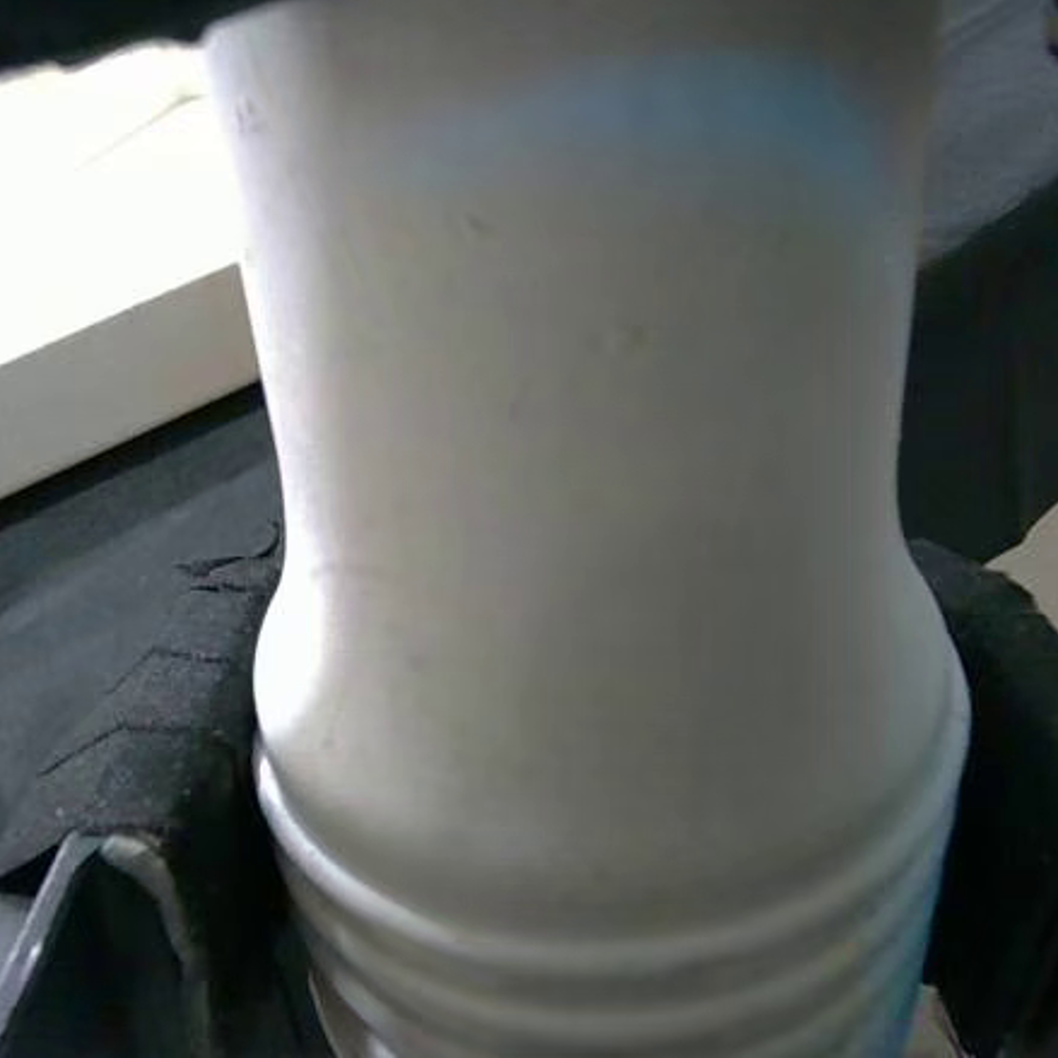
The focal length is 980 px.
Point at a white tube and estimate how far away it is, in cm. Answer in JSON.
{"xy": [613, 695], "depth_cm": 5.4}
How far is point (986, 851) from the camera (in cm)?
6.5
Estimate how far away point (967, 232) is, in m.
0.30
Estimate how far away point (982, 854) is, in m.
0.07
